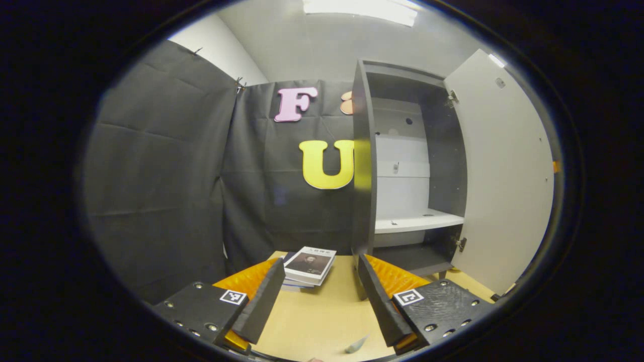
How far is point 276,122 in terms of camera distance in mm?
1001

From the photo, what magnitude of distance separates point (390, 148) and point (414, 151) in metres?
0.14

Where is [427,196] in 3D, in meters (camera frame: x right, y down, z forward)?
(0.561, 0.079, 0.705)

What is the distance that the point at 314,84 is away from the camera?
3.423 ft

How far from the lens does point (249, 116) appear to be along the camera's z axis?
985 mm

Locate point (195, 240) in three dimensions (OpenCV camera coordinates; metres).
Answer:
(-0.681, 0.353, 0.622)

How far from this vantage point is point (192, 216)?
64.1 centimetres

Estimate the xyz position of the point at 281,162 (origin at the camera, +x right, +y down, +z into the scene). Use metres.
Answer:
(-0.243, -0.147, 0.967)

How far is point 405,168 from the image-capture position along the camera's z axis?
2.377ft

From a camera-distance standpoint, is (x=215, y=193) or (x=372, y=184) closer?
(x=372, y=184)

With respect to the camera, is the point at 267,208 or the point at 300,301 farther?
the point at 267,208

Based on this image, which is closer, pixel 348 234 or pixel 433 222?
pixel 433 222

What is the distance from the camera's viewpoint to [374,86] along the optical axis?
57.8cm

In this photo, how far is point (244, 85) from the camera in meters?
1.04

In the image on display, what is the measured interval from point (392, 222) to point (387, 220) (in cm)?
3.4

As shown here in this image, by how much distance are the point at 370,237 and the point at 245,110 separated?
1.19m

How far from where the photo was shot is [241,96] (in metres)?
0.97

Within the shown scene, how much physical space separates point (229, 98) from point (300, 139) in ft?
2.34

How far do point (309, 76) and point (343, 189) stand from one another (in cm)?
261.2

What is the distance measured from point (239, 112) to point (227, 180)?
560 millimetres

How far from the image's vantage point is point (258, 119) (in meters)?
0.99
